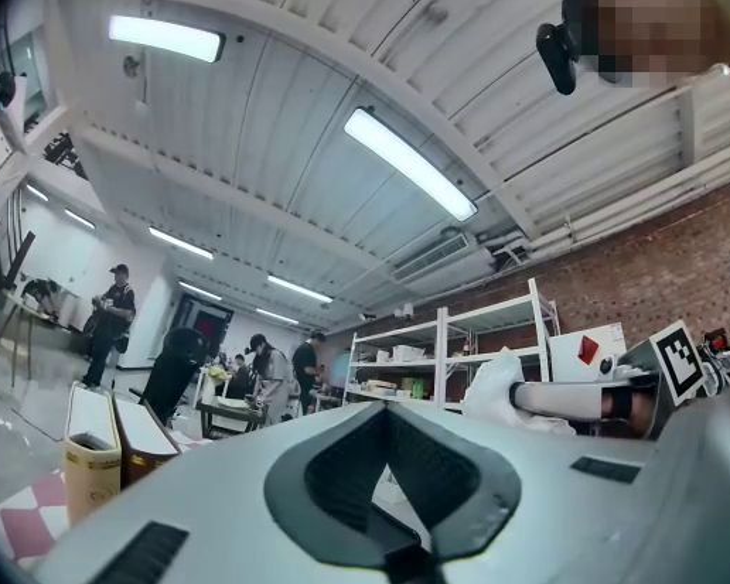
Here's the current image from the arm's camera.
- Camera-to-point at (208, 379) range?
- About 1.69m from the camera.
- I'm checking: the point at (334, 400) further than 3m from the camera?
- Yep
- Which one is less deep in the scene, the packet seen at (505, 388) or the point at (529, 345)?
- The packet seen at (505, 388) is closest.
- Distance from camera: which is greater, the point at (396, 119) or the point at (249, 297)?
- I'd go with the point at (249, 297).
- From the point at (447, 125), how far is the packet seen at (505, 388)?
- 1.86m or so.
